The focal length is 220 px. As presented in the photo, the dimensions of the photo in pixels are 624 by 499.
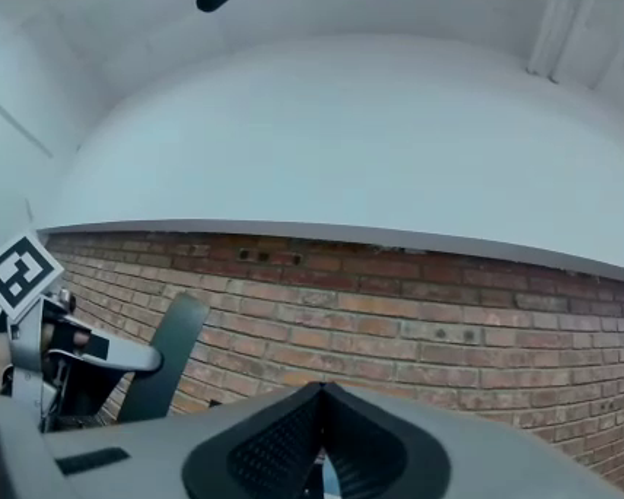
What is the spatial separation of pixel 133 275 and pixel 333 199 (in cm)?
91.8

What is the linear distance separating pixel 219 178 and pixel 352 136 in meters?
0.480

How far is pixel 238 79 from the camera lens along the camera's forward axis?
1.160 m

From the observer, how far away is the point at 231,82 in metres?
1.163

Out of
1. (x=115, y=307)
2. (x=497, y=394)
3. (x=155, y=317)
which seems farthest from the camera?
(x=115, y=307)

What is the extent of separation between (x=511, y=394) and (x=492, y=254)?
39.8cm

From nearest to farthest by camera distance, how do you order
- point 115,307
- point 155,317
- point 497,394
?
point 497,394 → point 155,317 → point 115,307

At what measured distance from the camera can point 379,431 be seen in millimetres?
58

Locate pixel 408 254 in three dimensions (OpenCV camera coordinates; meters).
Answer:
(0.294, 0.011, 0.633)

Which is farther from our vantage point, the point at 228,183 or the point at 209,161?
the point at 209,161

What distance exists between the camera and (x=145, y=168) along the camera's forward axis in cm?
94.7

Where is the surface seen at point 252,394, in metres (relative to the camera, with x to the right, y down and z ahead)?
(-0.172, 0.407, 0.533)

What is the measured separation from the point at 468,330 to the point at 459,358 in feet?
0.268

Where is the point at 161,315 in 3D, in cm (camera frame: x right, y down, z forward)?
(-56.8, 23.4, 71.0)

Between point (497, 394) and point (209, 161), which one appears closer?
point (497, 394)

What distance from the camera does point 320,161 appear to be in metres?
0.682

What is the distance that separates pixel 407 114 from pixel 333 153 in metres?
0.346

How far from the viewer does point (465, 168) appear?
0.572 meters

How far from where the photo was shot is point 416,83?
821mm

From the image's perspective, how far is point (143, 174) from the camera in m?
0.925

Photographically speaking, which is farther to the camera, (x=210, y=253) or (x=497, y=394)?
(x=210, y=253)

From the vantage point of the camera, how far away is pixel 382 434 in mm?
57

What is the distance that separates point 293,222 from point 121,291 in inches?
34.38
